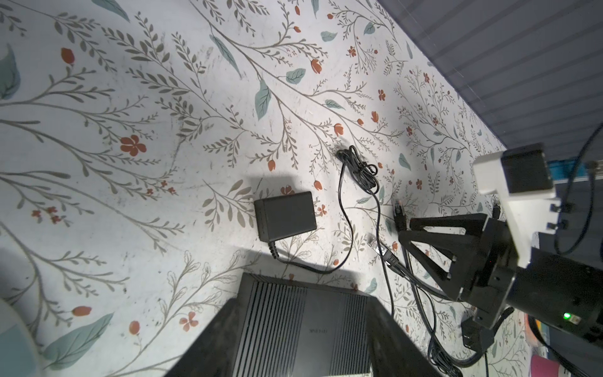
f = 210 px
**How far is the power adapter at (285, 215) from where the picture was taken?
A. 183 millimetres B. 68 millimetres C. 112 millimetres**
A

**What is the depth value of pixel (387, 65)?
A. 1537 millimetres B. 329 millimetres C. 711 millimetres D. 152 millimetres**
B

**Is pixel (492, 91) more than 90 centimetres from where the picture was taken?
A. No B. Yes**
A

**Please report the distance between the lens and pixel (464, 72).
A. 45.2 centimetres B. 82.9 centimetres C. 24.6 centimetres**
A

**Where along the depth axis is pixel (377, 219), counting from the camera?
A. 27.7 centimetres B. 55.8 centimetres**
A

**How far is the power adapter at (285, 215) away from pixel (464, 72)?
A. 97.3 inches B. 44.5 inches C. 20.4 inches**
C

